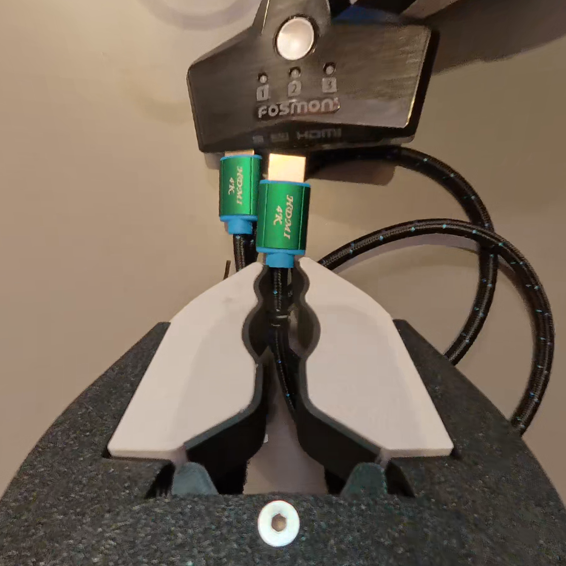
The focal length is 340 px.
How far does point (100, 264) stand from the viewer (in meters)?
0.166

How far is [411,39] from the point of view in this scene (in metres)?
0.120

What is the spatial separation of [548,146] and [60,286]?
0.242 meters

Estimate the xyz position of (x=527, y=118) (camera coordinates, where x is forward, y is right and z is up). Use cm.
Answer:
(16.3, 11.5, 7.7)

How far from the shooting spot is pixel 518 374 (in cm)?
16.7

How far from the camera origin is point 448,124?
0.164m

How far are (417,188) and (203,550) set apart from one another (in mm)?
162

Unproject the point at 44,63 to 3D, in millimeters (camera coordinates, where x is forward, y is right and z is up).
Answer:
(163, -112, 103)

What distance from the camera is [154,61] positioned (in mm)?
163

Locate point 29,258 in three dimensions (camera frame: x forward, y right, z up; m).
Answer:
(0.165, -0.123, 0.012)

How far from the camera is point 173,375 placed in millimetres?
78

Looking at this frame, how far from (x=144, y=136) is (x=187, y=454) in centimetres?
15.1

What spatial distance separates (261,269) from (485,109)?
0.135m

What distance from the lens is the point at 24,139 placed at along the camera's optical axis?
0.537ft

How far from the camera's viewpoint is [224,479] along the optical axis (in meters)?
0.168

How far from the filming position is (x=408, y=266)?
0.543ft

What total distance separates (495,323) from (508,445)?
0.120 m
